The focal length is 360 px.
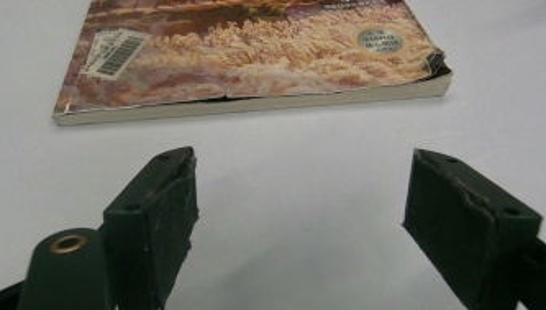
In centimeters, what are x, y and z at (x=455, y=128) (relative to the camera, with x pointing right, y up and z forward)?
(8.5, 1.2, 16.7)

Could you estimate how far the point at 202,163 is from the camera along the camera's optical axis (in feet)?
0.493

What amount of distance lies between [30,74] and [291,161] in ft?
0.474

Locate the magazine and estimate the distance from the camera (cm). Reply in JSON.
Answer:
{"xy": [248, 46], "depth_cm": 19.0}

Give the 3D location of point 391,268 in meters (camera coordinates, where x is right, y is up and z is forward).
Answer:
(0.041, -0.040, 0.125)

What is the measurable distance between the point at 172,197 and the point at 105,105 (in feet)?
0.339

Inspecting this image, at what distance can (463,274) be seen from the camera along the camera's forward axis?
7.6 centimetres

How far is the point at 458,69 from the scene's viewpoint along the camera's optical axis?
195 mm

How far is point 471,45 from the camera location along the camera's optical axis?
209 millimetres

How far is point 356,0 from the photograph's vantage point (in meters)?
0.221

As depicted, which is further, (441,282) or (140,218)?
(441,282)

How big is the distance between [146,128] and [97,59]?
2.13 inches

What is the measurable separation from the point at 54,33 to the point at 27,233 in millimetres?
131

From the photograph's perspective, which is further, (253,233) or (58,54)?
(58,54)

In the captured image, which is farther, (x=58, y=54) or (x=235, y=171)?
(x=58, y=54)

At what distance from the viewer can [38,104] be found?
0.555 feet

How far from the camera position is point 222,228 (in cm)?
13.2

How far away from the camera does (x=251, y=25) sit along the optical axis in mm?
202
